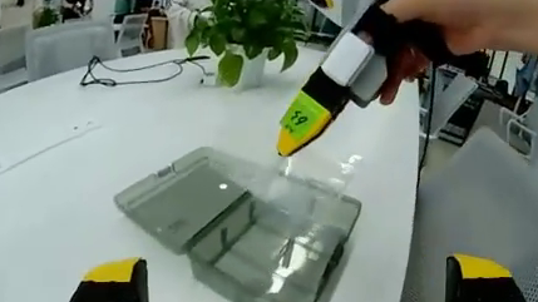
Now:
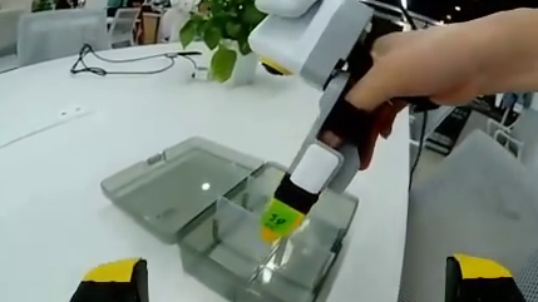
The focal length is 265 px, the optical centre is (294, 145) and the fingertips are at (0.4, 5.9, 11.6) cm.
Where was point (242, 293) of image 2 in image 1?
[247, 300]
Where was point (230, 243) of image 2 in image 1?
[237, 251]
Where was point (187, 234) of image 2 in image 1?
[196, 244]
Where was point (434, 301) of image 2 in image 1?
out of view
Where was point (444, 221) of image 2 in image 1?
[449, 221]
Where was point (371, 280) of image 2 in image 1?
[374, 282]
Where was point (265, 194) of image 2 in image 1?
[272, 201]
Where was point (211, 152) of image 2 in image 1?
[219, 161]
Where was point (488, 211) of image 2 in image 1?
[492, 211]
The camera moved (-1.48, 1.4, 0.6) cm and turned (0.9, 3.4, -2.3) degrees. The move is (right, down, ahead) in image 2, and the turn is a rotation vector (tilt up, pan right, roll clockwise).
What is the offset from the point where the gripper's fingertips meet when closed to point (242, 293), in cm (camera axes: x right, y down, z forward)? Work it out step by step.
Same point in image 1: (247, 300)
Lens distortion: too large to triangulate
Estimated depth ~ 16.7 cm
Right of the camera ~ -3.7 cm
Down from the camera ~ 10.8 cm
From the fingertips = (right, down, depth) - fingertips = (-3.7, 10.8, 16.7) - (0.4, 5.9, 11.6) = (-4.1, 4.9, 5.1) cm
Is that point where the fingertips would close? no
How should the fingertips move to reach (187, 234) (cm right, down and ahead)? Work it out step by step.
Same point in image 1: (196, 244)
Lens distortion: too large to triangulate
Estimated depth ~ 19.6 cm
Right of the camera ~ -8.8 cm
Down from the camera ~ 7.4 cm
From the fingertips = (right, down, depth) - fingertips = (-8.8, 7.4, 19.6) - (0.4, 5.9, 11.6) = (-9.2, 1.5, 8.0) cm
Is that point where the fingertips would close? no
